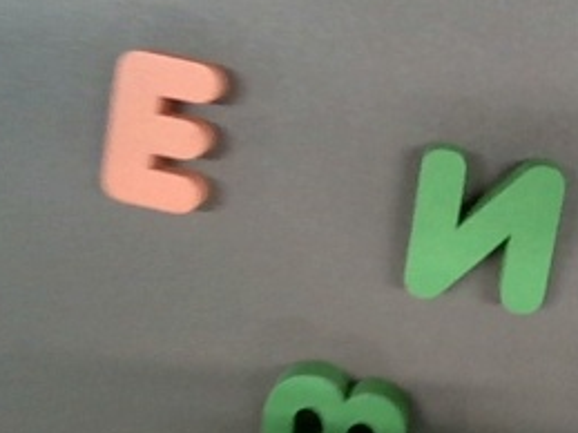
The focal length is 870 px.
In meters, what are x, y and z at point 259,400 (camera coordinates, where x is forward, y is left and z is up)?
(0.201, 0.006, -0.042)

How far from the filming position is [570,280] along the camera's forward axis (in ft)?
0.593

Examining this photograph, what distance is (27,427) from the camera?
0.214 metres

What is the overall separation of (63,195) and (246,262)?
4.2 cm

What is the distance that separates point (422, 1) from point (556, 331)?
77mm

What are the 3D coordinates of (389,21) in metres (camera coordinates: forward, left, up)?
(0.177, -0.021, 0.040)

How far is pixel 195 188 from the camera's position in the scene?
18.5cm

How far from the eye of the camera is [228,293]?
197 mm

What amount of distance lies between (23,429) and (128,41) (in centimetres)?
9.4

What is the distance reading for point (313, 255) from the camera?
19.1 cm

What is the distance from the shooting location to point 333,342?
19.5cm

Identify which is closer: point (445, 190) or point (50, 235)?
point (445, 190)

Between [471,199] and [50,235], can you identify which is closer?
[471,199]

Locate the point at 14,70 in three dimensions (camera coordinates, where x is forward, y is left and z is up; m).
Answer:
(0.195, 0.057, 0.031)

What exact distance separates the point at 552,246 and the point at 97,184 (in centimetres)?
9.9

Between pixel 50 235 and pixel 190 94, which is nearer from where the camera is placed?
pixel 190 94

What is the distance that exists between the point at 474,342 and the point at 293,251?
0.045 metres

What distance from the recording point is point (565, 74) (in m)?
0.172

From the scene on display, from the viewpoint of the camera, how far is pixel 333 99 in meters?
0.183

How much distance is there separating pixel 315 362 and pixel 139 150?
6.0 centimetres

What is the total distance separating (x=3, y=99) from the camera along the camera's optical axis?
0.647 ft
